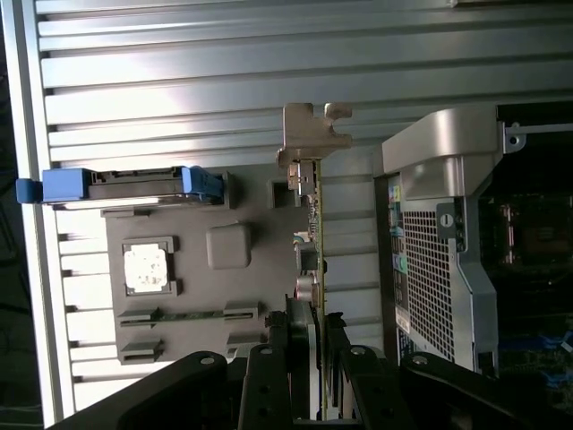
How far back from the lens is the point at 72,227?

39 cm

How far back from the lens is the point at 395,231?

36 cm

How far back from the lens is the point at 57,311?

39 cm

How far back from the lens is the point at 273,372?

10 cm

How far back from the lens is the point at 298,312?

15 cm

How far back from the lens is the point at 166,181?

23 cm

